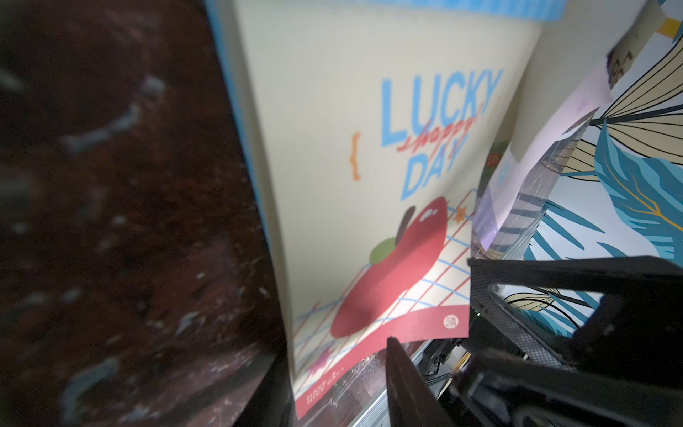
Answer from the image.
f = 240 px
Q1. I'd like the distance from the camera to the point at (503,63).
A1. Maybe 6.2cm.

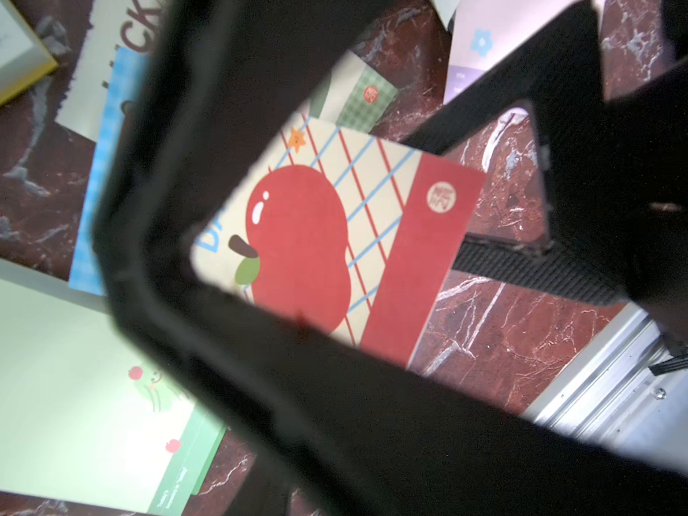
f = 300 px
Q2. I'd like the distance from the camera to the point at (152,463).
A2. Maybe 14.7cm.

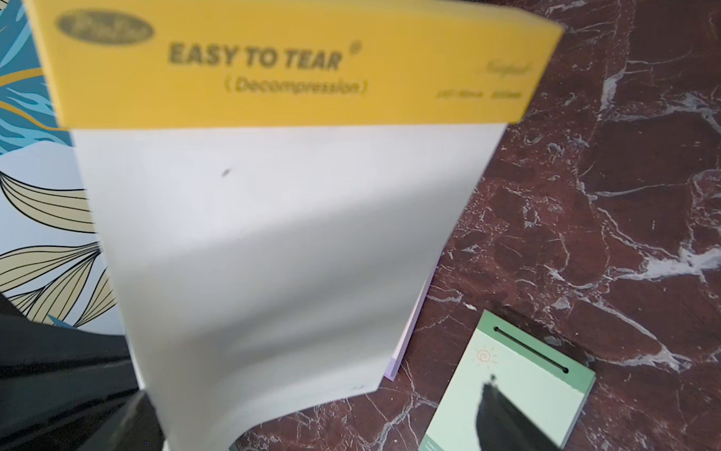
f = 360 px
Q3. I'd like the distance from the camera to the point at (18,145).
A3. Maybe 41.5cm.

